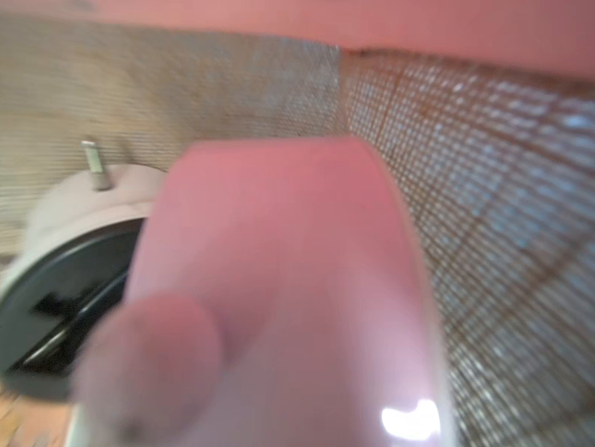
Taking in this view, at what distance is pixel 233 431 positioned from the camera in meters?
0.055

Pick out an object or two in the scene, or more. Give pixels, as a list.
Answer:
- pale round black-backed alarm clock (65,295)

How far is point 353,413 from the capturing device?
61 millimetres

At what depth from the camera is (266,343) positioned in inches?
2.58

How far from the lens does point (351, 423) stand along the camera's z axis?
0.199 ft

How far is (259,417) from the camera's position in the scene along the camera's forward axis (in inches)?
2.35

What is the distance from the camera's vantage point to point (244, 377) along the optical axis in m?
0.062

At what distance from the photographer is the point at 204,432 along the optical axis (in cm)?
5.6

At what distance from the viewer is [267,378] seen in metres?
0.063
